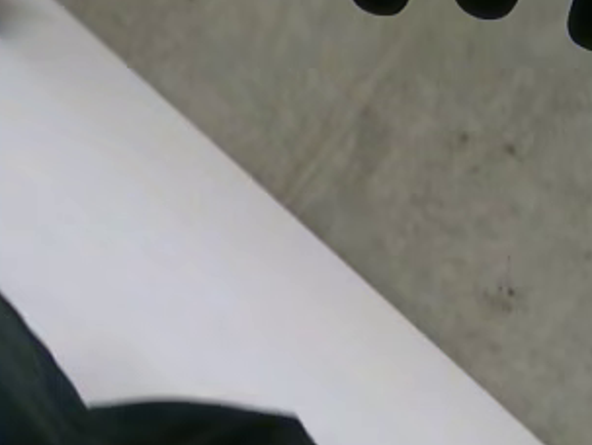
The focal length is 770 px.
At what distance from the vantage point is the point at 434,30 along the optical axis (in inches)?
26.40

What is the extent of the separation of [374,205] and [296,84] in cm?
13.7

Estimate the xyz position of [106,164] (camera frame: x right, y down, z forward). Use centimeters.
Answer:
(-14.3, -4.3, 57.6)

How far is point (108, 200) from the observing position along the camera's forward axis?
1.741 feet

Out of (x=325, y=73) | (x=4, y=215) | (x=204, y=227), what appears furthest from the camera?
(x=325, y=73)

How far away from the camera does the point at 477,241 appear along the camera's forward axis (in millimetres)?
663

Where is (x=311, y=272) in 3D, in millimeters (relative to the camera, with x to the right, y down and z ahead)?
(12, 42, 644)

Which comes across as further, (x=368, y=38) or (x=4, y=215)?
(x=368, y=38)

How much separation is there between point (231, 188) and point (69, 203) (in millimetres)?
226

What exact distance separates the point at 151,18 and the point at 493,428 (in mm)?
522

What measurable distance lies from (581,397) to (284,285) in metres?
0.262

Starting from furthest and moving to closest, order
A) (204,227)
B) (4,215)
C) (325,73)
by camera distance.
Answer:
(325,73)
(204,227)
(4,215)

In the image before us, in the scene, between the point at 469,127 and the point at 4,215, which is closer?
the point at 4,215

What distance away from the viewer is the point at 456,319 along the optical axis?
2.218ft

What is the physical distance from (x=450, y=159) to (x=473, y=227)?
0.061 metres

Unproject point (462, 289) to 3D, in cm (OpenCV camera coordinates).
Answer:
(14.2, 5.9, 67.2)

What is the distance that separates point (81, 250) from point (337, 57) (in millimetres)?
349

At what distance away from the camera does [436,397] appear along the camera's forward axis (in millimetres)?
587

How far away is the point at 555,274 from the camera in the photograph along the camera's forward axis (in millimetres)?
636

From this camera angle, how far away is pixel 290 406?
0.448 m

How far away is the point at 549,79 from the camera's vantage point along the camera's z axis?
0.629m

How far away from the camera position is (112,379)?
0.373m

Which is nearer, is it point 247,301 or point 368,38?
point 247,301
